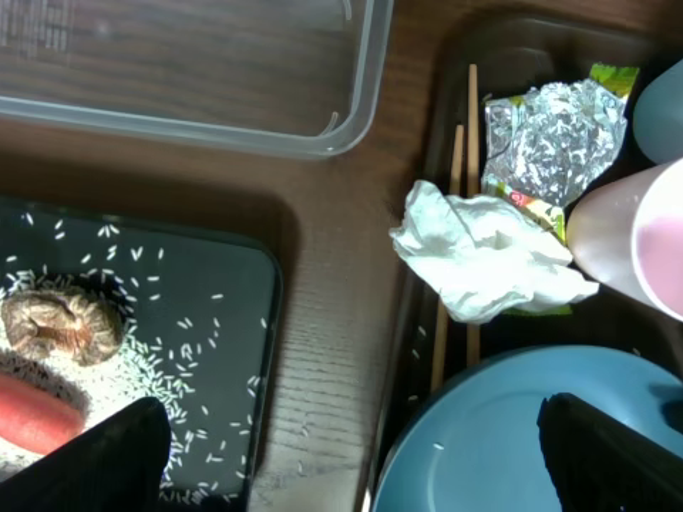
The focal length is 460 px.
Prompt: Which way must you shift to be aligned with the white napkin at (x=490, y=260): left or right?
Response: right

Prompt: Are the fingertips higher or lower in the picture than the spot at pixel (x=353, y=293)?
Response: lower

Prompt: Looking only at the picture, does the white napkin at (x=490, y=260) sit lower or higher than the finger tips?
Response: higher

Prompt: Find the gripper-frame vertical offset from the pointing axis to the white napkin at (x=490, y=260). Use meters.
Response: 0.038 down

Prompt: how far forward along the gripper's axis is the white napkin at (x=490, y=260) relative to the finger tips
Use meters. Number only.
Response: 0.148

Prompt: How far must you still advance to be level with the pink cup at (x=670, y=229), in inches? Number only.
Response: 5.6

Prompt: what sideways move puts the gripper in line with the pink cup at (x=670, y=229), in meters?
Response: 0.157 right

